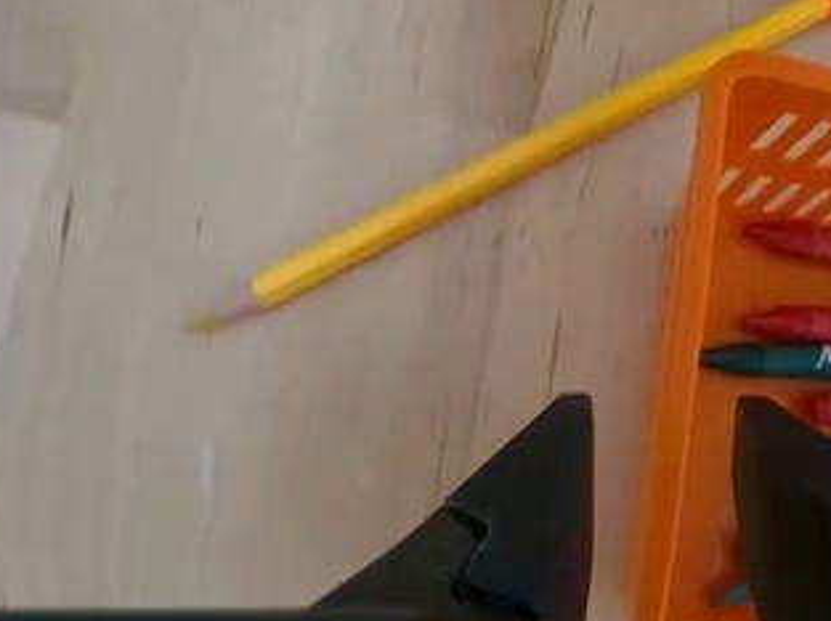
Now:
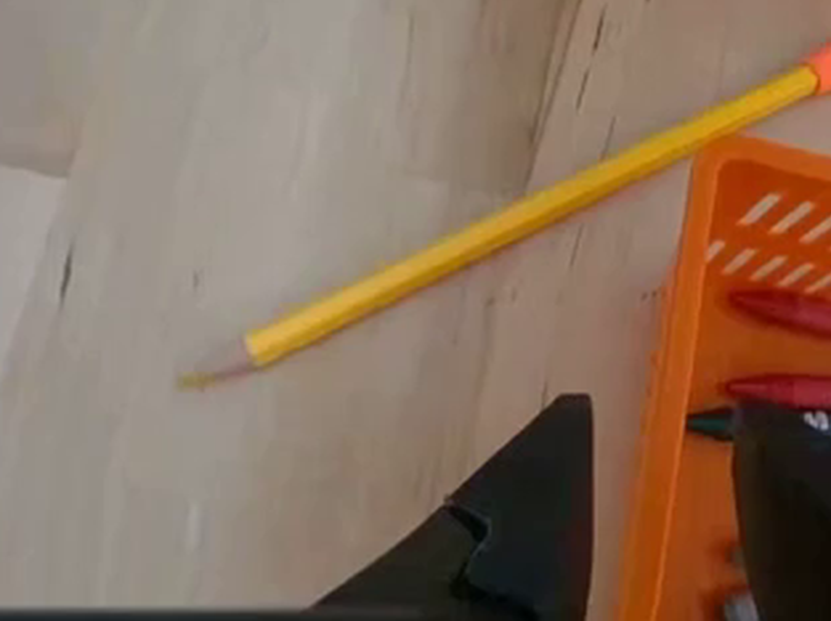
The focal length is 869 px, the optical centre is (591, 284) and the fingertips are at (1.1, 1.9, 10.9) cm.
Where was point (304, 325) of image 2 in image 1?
[310, 266]
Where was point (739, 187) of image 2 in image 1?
[752, 107]
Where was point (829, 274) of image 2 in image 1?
out of view
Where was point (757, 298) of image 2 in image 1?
[772, 230]
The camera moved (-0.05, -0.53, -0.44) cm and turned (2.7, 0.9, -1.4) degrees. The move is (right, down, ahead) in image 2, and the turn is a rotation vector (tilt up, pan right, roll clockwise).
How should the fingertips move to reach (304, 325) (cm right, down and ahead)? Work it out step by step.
Match in image 1: (310, 266)
Lens distortion: small
Without the rotation = (310, 266) rotated by (-2.7, -0.9, 1.4) degrees = (295, 300)
Parallax in y = 300 − 325 = -25 px
Pixels from centre = 300 − 284 = 16 px
Depth = (focal length × move down − pixels from centre × move ahead) / parallax = (869 × (-0.53) − 16 × (-0.44)) / (-25) = (-460.57 − (-7.04)) / (-25) = -453.53 / (-25) = 18.1 cm
Right of the camera = (x − centre x) × depth / focal length = (304 − 591) × 18.1 / 869 = -6.0 cm
Down from the camera = (y − centre y) × depth / focal length = (325 − 284) × 18.1 / 869 = 0.9 cm
From the fingertips = (right, down, depth) − fingertips = (-6.0, 0.9, 18.1) − (1.1, 1.9, 10.9) = (-7.1, -1.0, 7.2) cm
Is that point where the fingertips would close? no
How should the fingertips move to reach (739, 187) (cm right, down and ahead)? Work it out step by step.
Match in image 1: (752, 107)
Lens distortion: small
Without the rotation = (752, 107) rotated by (-2.7, -0.9, 1.4) degrees = (740, 153)
Parallax in y = 153 − 187 = -34 px
Pixels from centre = 153 − 284 = -131 px
Depth = (focal length × move down − pixels from centre × move ahead) / parallax = (869 × (-0.53) − (-131) × (-0.44)) / (-34) = (-460.57 − 57.64) / (-34) = -518.21 / (-34) = 15.2 cm
Right of the camera = (x − centre x) × depth / focal length = (739 − 591) × 15.2 / 869 = 2.6 cm
Down from the camera = (y − centre y) × depth / focal length = (187 − 284) × 15.2 / 869 = -1.7 cm
From the fingertips = (right, down, depth) − fingertips = (2.6, -1.7, 15.2) − (1.1, 1.9, 10.9) = (1.5, -3.6, 4.3) cm
Is that point where the fingertips would close? no
